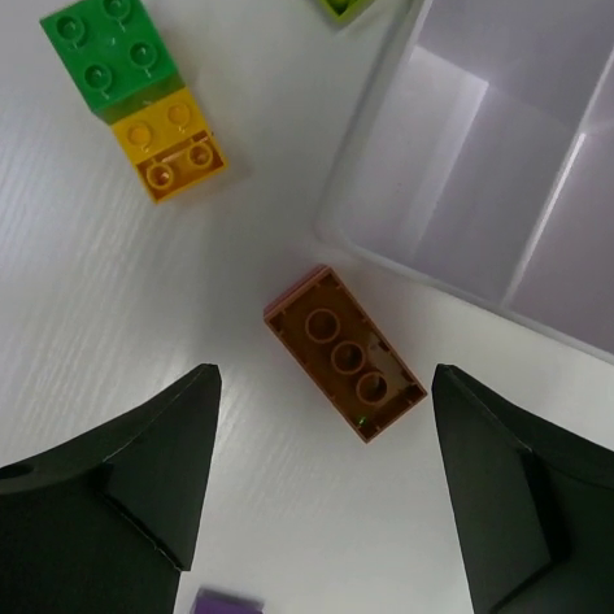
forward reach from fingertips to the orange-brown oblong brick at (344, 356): 3.4 centimeters
